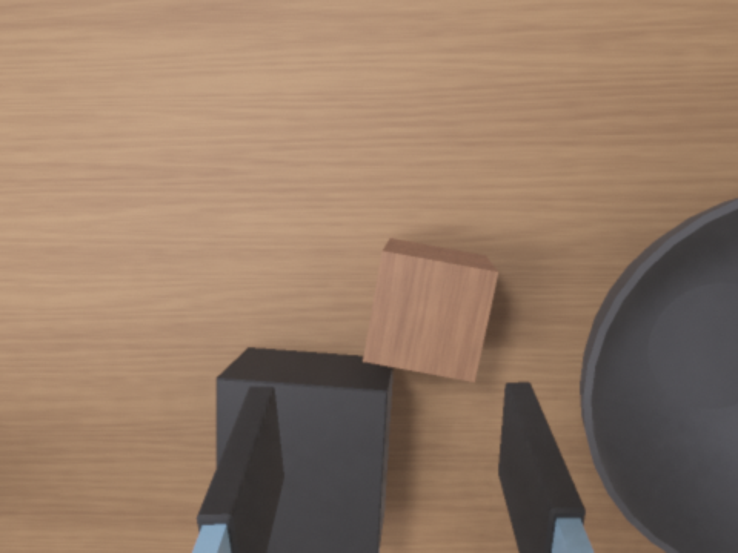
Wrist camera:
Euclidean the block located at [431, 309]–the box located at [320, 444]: 3.2 inches
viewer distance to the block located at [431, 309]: 9.0 inches
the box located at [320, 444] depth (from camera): 9.8 inches
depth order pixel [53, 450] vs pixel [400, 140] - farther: Pixel [53, 450]
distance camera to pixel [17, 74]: 11.0 inches
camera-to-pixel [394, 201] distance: 10.7 inches
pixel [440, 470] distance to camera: 11.6 inches
